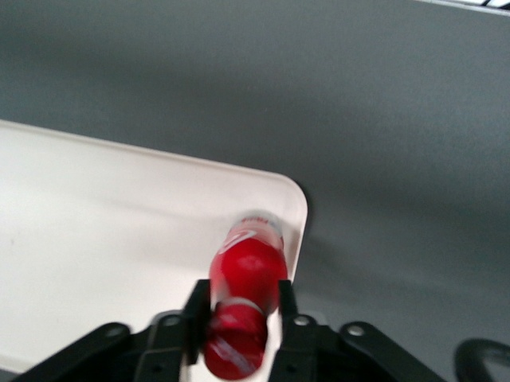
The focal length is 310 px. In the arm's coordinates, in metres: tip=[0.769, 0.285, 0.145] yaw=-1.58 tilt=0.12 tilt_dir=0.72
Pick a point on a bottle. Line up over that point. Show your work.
Bottle: at (249, 266)
Going straight down, the gripper lands at: (239, 296)
Gap right in the picture: about 0.002 m
Gap up in the picture: about 0.009 m
Picture right, in the arm's axes = (cos(yaw), sin(yaw)) = (cos(-1.58), sin(-1.58)) = (-0.009, -1.000)
Picture up, in the arm's axes = (-sin(yaw), cos(yaw)) = (1.000, -0.009)
Move = gap right * picture right + gap up * picture up = 0.002 * (-0.009, -1.000) + 0.009 * (1.000, -0.009) = (0.009, -0.002) m
Goal = tip + move = (0.769, 0.285) + (0.009, -0.002) = (0.778, 0.283) m
Length of the move = sqrt(0.009^2 + (-0.002)^2) = 0.009 m
Already lined up (within 0.02 m)? 0.009 < 0.02, so yes
